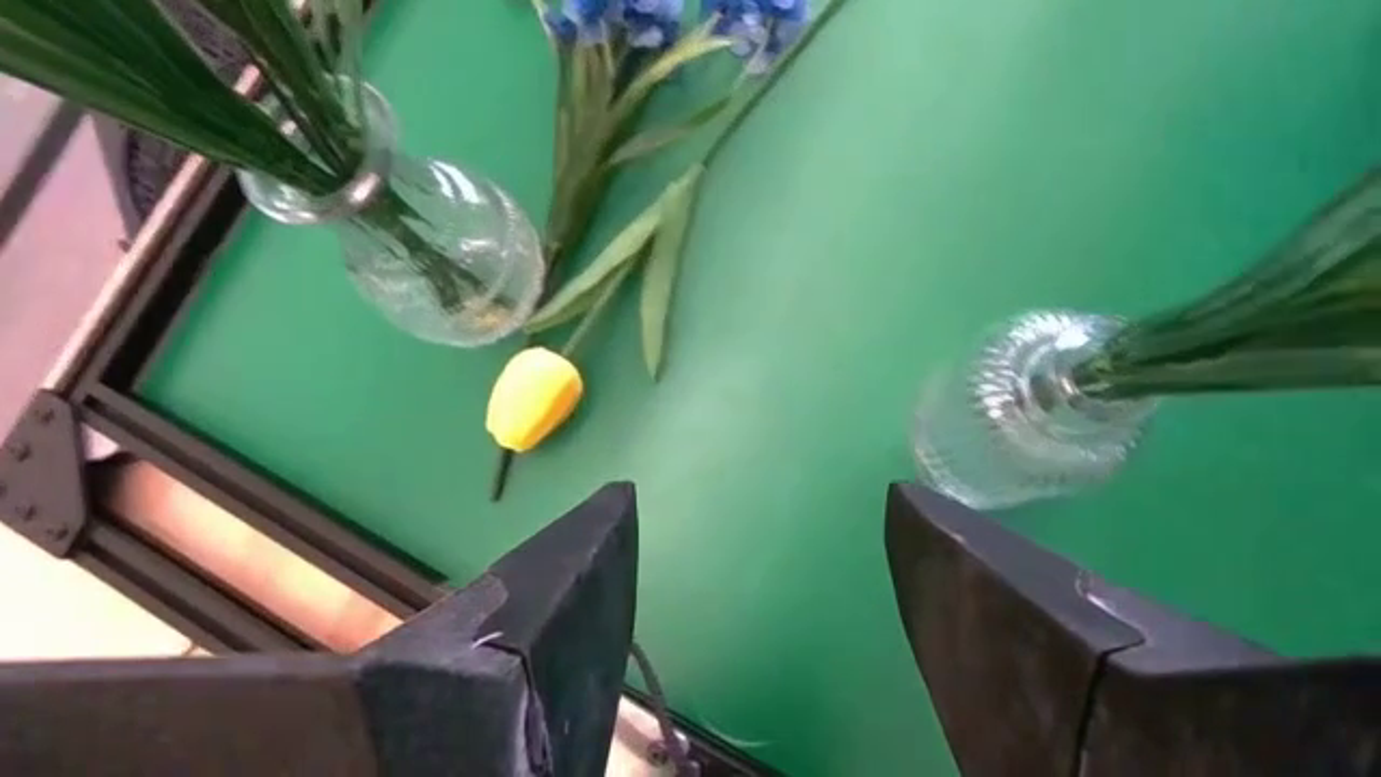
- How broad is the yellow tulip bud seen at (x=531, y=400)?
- 44mm
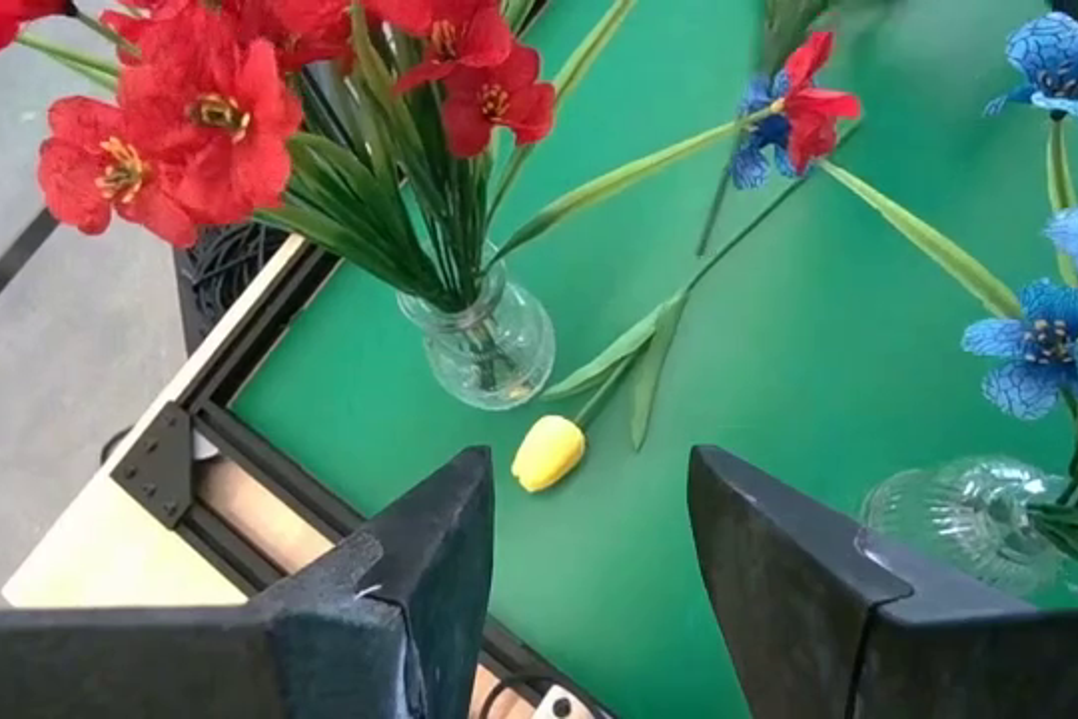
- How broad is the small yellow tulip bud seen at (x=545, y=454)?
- 47mm
